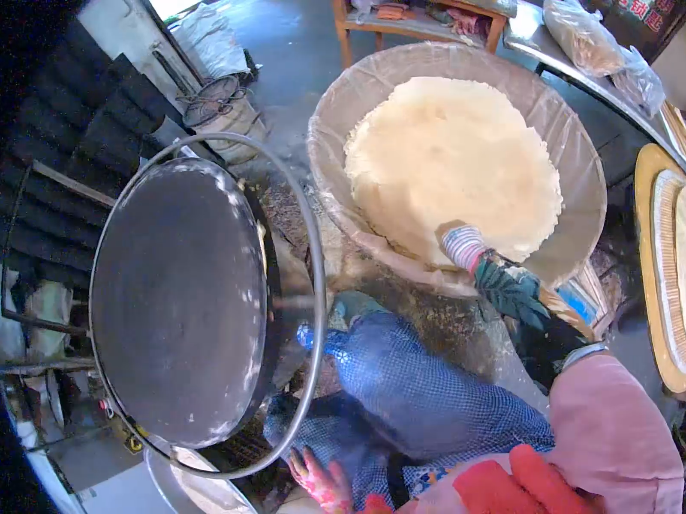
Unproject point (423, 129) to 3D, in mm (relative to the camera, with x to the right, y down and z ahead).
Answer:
(217, -373, 670)

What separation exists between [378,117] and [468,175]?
305mm

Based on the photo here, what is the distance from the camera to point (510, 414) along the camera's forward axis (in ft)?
0.933

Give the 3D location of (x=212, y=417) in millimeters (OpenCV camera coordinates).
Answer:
(-254, 282, 377)

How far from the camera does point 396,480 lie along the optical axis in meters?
0.314

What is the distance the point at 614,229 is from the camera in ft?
2.382

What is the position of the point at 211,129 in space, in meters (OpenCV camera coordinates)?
(-0.553, -0.518, 0.889)

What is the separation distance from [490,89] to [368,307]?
823 millimetres

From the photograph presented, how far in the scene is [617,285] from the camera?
2.201 ft

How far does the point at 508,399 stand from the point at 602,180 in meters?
0.596

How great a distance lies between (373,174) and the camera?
2.134ft

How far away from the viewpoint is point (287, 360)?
58.6 centimetres

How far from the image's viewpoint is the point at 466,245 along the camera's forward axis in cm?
47.3

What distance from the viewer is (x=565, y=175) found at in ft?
1.702

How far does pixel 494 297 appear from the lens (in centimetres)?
35.0
